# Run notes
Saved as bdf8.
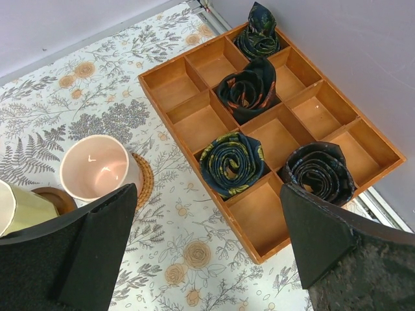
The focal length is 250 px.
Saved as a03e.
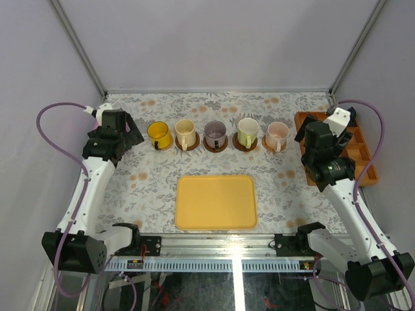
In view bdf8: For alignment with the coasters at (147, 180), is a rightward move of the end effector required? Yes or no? No.
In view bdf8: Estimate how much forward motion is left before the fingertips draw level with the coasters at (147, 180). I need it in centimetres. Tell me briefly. Approx. 15cm.
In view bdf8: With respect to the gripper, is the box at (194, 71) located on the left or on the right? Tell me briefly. My answer: left.
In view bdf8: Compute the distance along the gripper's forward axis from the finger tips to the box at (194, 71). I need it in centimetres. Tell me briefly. 31cm forward.
